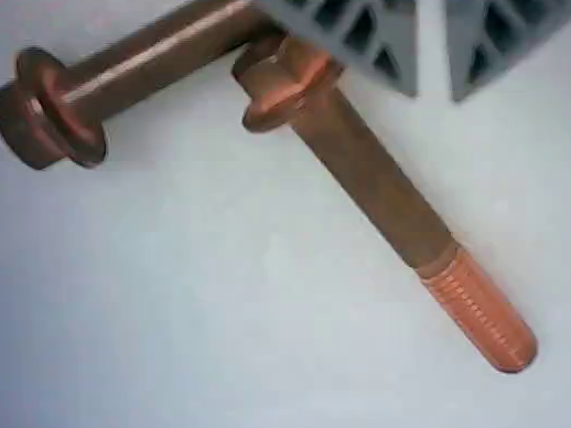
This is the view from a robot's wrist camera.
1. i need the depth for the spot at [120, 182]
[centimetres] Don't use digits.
twenty-one centimetres
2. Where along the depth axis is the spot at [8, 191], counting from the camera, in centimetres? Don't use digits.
twenty centimetres
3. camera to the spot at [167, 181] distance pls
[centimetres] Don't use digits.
twenty-one centimetres
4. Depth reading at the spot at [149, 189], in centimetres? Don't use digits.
twenty-one centimetres
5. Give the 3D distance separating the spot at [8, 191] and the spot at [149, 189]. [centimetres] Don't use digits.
six centimetres
